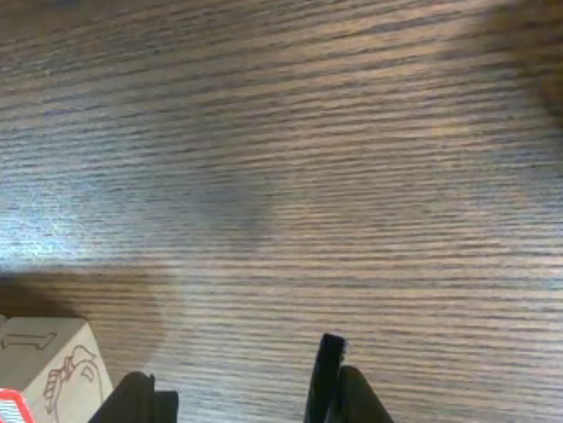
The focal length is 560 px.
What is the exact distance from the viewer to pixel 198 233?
132 mm

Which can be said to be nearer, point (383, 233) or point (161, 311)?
point (383, 233)

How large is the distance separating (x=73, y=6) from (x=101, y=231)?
0.181 ft

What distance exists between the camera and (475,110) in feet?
0.345

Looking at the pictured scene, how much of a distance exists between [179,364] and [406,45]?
10.0cm

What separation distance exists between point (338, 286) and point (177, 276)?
0.040 meters

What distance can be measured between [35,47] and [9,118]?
2.1 centimetres

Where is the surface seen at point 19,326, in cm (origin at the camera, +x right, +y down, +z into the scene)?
(-7.6, 3.4, 15.6)

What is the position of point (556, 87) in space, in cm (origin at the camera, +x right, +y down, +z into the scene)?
(4.6, -2.1, 10.0)

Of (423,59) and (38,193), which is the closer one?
(423,59)

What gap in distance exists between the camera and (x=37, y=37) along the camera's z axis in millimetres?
120

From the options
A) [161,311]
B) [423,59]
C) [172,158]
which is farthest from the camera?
[161,311]

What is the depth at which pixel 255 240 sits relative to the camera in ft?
0.422

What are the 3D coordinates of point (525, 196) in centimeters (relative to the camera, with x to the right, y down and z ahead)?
(4.4, -0.3, 11.0)

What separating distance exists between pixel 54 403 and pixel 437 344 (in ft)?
0.312

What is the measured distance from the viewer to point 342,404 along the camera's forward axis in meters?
0.077

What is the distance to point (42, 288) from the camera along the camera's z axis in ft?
0.507

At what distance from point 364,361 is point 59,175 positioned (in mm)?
87

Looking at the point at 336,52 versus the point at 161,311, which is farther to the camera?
the point at 161,311

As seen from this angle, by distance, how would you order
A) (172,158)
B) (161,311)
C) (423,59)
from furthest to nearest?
(161,311) → (172,158) → (423,59)

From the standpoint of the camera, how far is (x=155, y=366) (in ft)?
0.510

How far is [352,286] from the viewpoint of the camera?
5.03 inches

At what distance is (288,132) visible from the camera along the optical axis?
0.379ft
